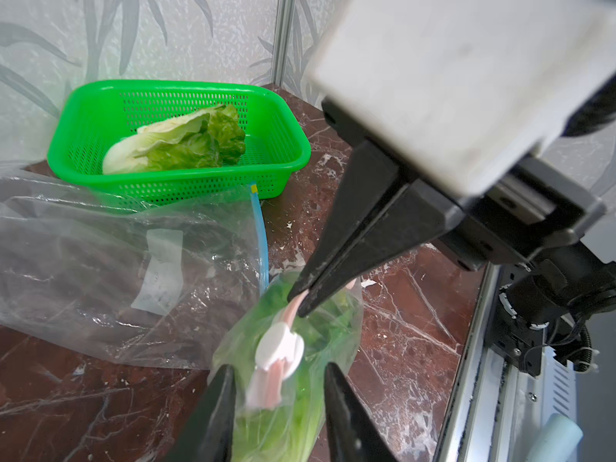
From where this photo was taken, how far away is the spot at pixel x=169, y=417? 10 inches
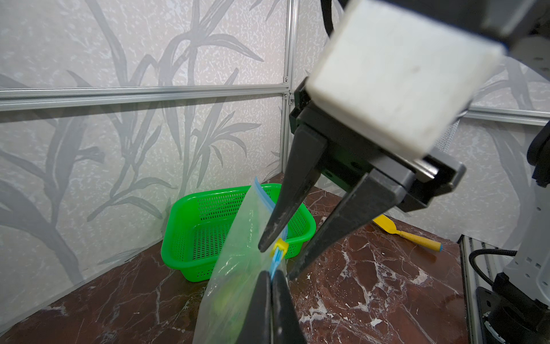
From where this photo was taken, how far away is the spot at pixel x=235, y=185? 32 inches
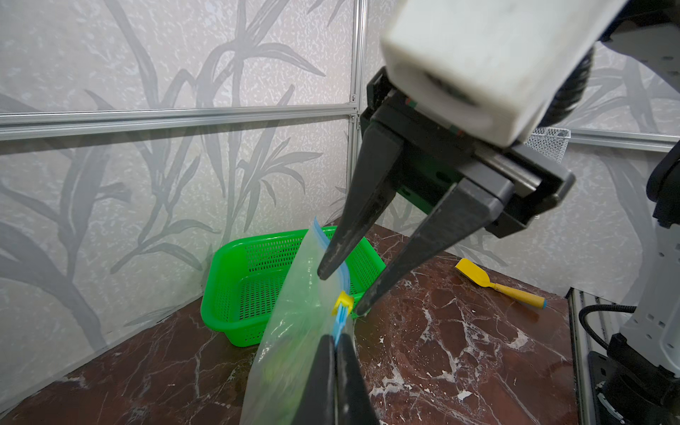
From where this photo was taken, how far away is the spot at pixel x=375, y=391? 16 inches
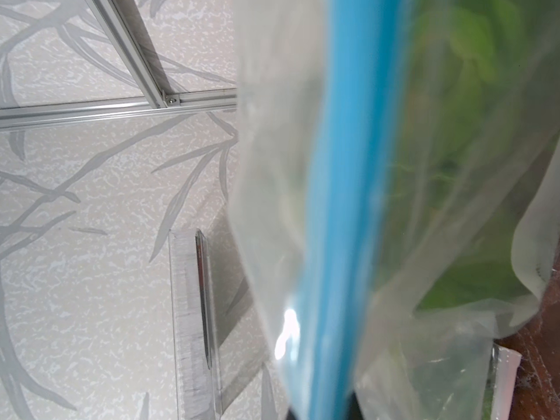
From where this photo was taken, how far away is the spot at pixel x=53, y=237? 27 inches
